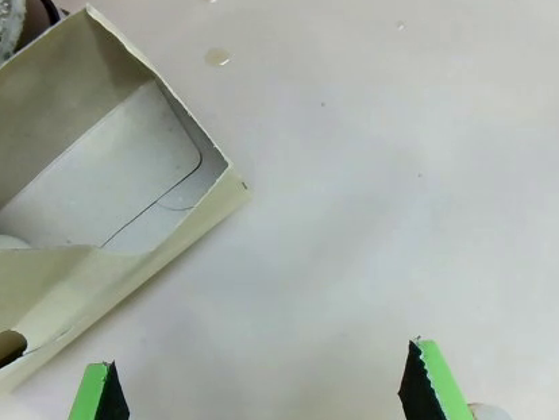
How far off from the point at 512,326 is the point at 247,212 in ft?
0.48

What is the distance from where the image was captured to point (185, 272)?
240 mm

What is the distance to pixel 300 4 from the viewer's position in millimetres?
253

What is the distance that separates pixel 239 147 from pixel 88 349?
0.13 meters

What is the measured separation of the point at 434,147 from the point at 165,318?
0.528 feet

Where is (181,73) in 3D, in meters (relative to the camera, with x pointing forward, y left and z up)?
(0.252, 0.051, 0.074)

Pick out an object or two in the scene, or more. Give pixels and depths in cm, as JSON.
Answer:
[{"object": "brown carrier", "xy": [74, 170], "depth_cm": 24.9}]

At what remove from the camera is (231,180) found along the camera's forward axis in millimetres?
205

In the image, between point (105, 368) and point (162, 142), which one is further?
point (162, 142)

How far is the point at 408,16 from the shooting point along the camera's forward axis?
0.818ft

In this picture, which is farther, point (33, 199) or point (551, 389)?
point (33, 199)

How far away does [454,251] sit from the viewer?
234mm

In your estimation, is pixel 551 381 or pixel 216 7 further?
pixel 216 7

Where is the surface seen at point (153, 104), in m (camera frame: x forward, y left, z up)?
(0.251, 0.066, 0.057)

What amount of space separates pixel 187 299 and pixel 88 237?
0.207 feet

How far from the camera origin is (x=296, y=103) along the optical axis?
0.810 feet

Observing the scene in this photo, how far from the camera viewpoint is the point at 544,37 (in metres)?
0.24

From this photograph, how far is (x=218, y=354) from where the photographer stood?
234mm
